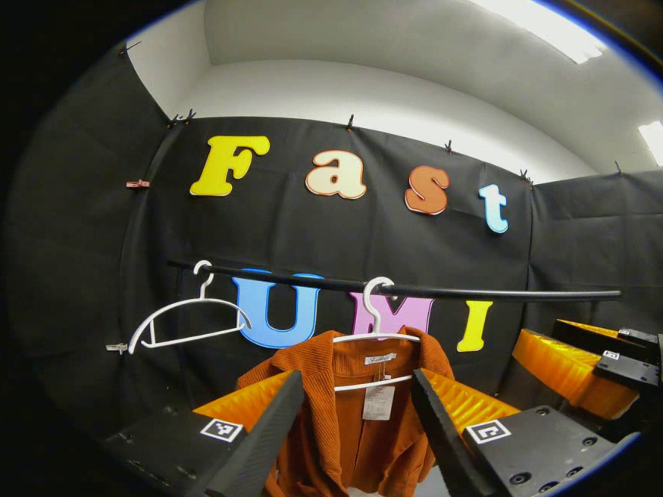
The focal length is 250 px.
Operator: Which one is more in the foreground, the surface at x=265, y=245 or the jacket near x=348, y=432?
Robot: the jacket near x=348, y=432
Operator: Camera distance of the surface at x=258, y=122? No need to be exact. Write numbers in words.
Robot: eight hundred ninety millimetres
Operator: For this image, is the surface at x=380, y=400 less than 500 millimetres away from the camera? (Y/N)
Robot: Y
